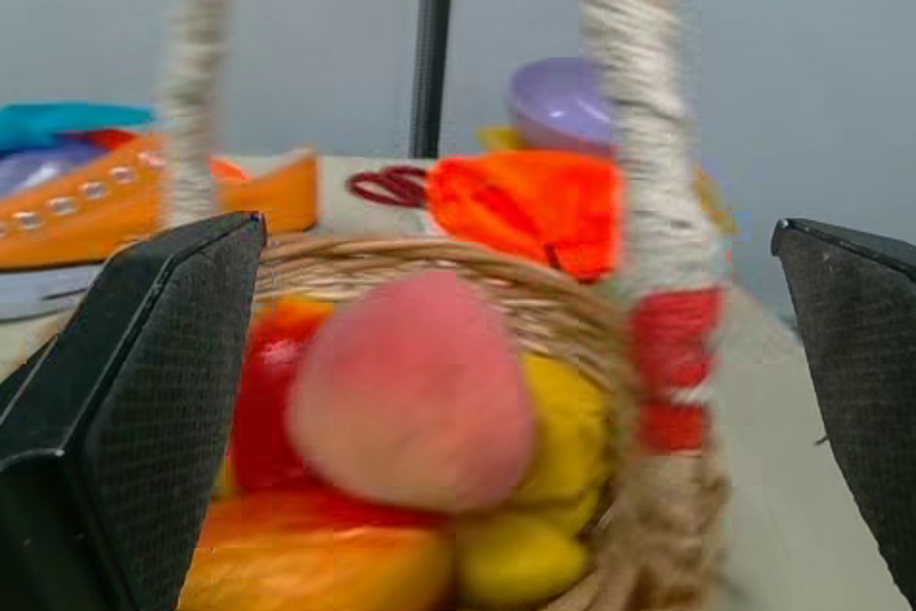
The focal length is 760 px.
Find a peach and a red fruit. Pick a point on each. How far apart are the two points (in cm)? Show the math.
Peach: pixel (411, 407), depth ≈ 19.9 cm
Red fruit: pixel (288, 326), depth ≈ 25.9 cm
Offset in the image plane ≈ 4.6 cm
Depth offset = 25.9 - 19.9 = 6.0 cm
Distance = √(offset in the image plane² + depth offset²) = √(4.6² + 6.0²) = 7.6 cm
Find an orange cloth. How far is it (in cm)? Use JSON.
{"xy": [543, 205], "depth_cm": 49.3}
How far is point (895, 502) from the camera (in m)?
0.074
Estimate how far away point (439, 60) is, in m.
0.888
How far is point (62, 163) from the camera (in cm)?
50.5
